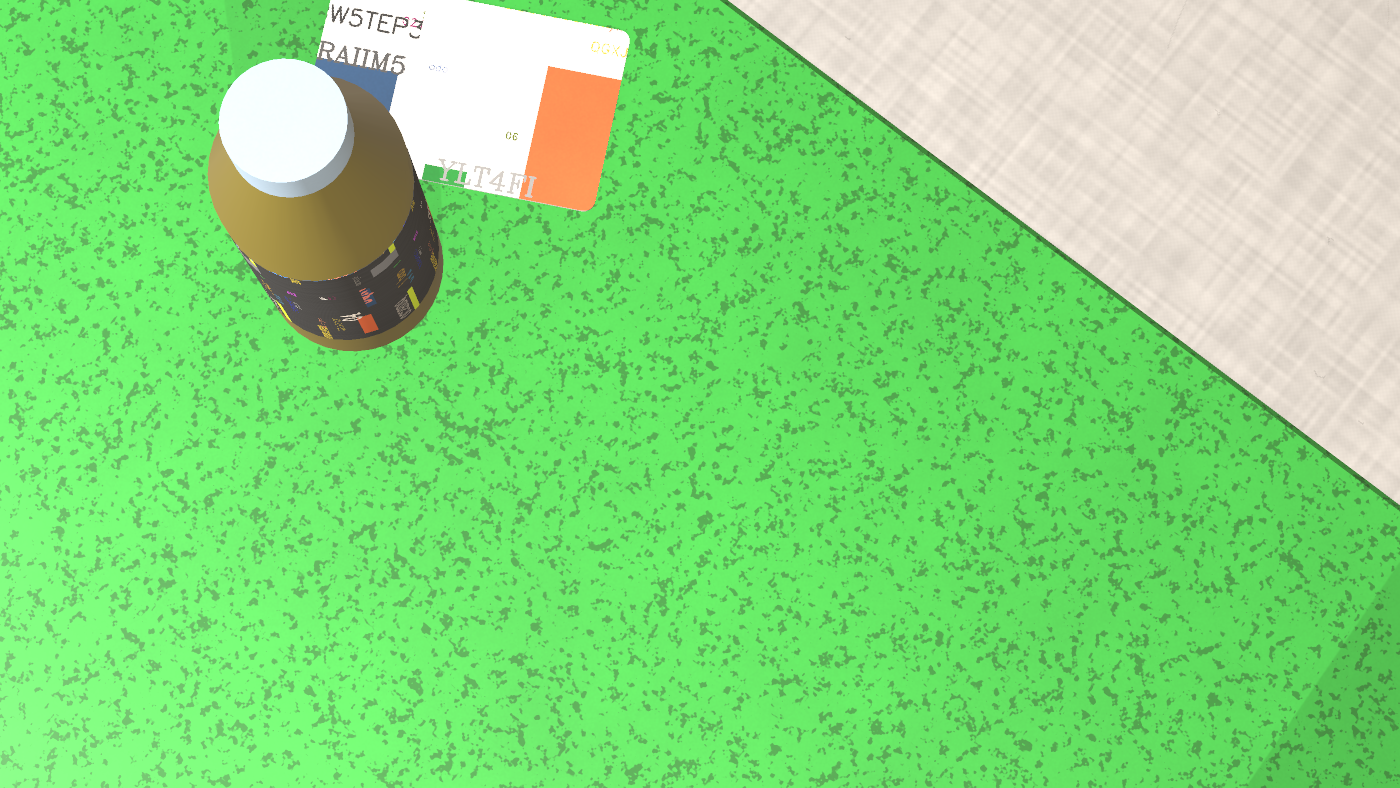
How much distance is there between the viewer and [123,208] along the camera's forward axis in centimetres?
81.1

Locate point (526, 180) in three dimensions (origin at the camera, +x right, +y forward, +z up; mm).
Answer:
(-49, 812, 60)

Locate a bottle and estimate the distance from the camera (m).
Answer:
(325,205), 0.691 m

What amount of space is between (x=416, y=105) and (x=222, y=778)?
19.5 centimetres

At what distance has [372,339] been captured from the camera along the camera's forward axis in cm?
79.2

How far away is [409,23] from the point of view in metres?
0.82

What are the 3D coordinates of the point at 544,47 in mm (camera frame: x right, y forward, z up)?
(-44, 819, 98)

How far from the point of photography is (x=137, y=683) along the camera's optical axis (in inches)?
30.90

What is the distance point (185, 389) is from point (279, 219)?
122 mm

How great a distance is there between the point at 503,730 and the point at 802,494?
10.4cm

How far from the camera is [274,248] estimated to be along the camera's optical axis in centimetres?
70.4

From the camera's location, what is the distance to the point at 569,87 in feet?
2.68

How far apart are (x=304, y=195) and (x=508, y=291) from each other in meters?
0.13

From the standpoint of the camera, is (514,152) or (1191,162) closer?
(514,152)

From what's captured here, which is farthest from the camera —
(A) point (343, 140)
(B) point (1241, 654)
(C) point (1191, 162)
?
(C) point (1191, 162)

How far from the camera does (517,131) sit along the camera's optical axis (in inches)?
32.07

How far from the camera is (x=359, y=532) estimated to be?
793 mm

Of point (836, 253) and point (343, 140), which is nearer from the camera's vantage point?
point (343, 140)
